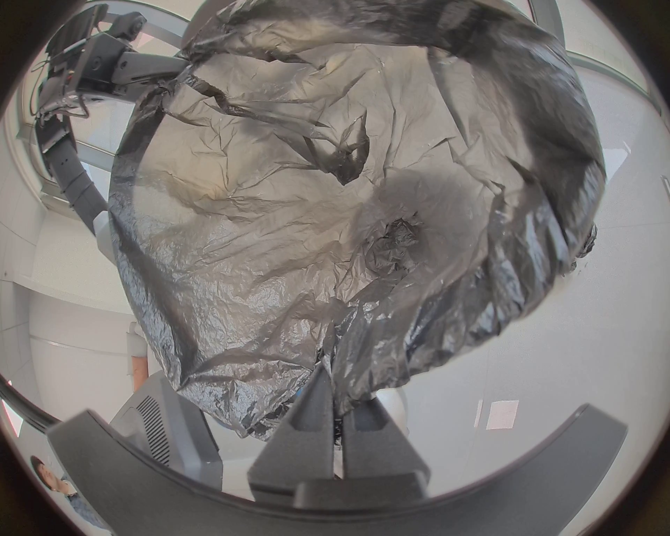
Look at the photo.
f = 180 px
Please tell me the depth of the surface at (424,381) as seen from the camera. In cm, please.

38.0

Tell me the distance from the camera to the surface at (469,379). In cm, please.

32.2

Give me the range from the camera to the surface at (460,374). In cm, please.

33.8

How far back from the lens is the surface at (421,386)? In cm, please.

38.0

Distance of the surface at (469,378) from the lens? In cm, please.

32.4

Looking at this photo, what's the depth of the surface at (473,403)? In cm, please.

29.8

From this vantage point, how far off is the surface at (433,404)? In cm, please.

35.1

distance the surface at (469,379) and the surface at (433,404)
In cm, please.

11.0

